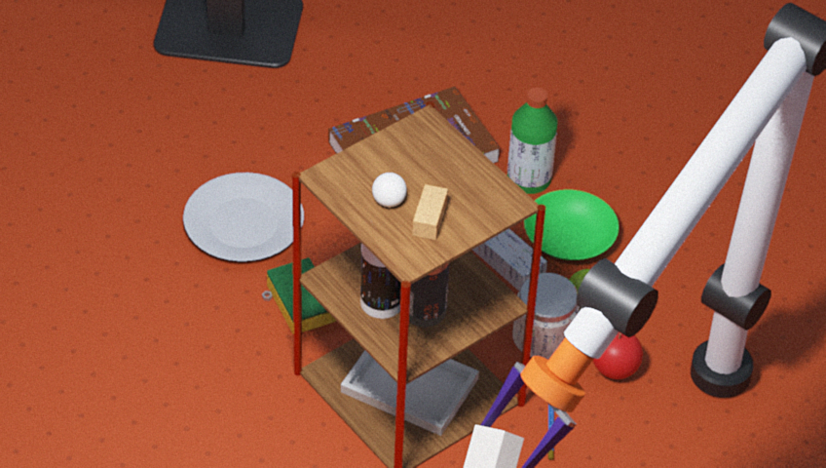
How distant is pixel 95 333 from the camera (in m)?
3.33

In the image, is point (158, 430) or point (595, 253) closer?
point (158, 430)

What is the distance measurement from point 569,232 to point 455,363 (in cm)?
32.0

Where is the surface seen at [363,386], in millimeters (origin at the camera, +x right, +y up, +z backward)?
(-68, -212, -3273)

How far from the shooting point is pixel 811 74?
2.87m

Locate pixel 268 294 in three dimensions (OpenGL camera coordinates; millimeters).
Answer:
(-208, -88, -3390)

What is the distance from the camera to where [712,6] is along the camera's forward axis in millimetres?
3837

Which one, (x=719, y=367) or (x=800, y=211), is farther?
(x=800, y=211)

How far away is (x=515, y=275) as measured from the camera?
11.143 ft

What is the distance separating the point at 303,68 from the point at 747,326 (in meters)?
0.91

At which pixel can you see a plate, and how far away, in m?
(241, 216), 3.487 m

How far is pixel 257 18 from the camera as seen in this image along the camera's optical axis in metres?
3.77

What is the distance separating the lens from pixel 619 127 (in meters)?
3.64

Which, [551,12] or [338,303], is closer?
[338,303]

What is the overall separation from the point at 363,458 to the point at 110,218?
22.65 inches

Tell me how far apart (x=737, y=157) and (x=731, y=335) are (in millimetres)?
480

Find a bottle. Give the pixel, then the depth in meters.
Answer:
(533, 143), 3.462 meters

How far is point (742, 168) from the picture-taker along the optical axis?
3.59m

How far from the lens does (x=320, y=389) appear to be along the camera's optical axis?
3271 mm
